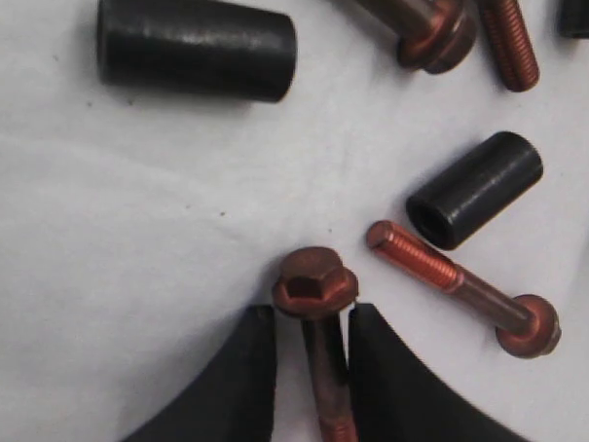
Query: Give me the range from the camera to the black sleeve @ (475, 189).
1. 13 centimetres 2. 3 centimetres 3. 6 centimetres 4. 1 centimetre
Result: 1
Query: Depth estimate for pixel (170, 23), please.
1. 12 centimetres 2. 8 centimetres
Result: 2
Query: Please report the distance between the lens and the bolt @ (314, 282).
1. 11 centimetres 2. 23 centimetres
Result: 1
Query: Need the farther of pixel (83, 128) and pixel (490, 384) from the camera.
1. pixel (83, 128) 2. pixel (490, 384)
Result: 2
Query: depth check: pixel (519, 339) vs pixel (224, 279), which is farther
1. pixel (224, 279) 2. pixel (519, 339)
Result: 2
